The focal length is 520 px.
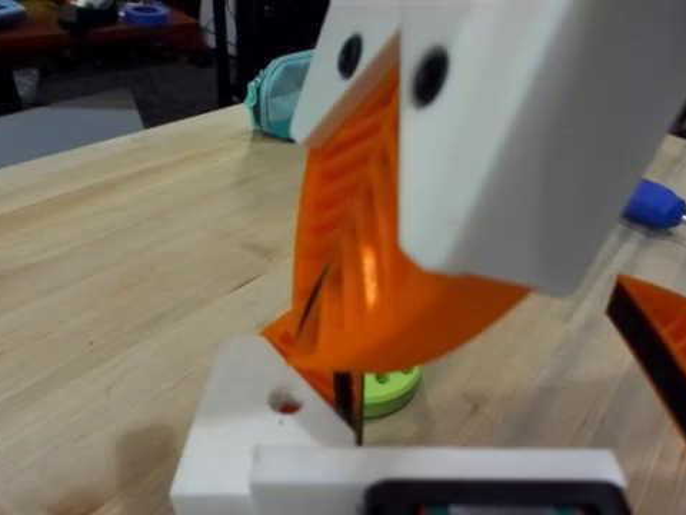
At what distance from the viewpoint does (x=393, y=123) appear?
0.125 m

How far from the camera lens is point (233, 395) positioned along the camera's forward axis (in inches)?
4.15

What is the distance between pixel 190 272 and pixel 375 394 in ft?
0.656

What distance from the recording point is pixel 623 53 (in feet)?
0.275

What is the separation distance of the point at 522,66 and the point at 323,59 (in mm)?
86

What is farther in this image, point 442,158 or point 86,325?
point 86,325

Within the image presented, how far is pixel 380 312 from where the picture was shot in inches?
4.56

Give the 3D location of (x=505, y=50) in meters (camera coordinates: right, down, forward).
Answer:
(0.027, -0.034, 0.084)

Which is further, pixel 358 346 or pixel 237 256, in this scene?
pixel 237 256

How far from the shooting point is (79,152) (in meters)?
0.598

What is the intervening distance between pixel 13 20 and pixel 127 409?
4.880 ft

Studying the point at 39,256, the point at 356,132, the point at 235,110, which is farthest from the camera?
the point at 235,110

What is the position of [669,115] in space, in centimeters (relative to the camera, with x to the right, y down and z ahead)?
(6.1, -2.7, 9.4)

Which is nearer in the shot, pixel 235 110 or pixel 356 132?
pixel 356 132

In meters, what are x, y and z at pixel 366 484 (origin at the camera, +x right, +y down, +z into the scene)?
(0.003, 0.033, 0.076)

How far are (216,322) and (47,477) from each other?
0.141 m

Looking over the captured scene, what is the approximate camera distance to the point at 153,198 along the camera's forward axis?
1.738 feet

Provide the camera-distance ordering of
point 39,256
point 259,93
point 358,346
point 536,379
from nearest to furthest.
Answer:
point 358,346 → point 536,379 → point 39,256 → point 259,93

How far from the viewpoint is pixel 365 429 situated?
0.324 m

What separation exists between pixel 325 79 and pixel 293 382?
8.9 cm

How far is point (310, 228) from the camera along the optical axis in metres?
0.160

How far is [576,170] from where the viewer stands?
9.2 cm

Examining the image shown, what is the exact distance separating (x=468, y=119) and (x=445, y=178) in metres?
0.011
